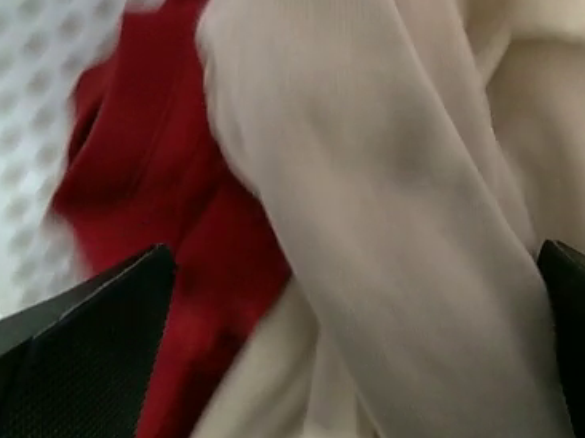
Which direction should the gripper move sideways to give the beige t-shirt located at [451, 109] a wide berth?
Left

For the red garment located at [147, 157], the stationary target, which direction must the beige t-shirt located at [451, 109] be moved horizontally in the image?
Left

